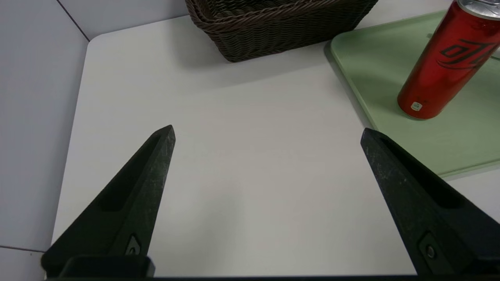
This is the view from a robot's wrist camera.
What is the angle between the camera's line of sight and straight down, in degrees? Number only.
31
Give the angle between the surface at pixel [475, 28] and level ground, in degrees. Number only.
82
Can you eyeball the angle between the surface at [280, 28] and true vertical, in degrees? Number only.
24
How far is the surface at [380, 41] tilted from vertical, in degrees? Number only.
90
